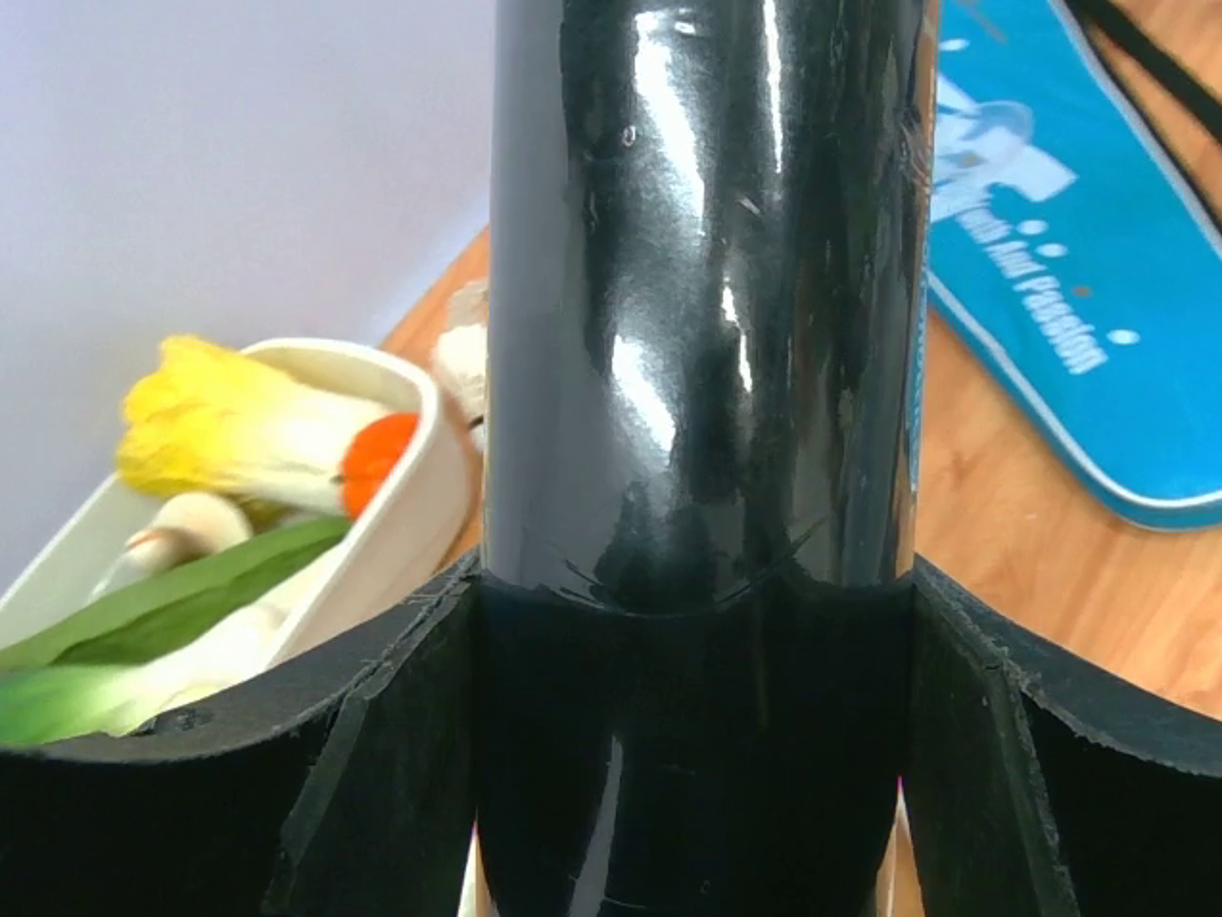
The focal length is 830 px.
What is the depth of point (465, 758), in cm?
12.2
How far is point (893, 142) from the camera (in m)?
0.10
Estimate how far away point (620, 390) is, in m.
0.10
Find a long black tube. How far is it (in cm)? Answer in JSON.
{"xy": [714, 139], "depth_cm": 9.4}
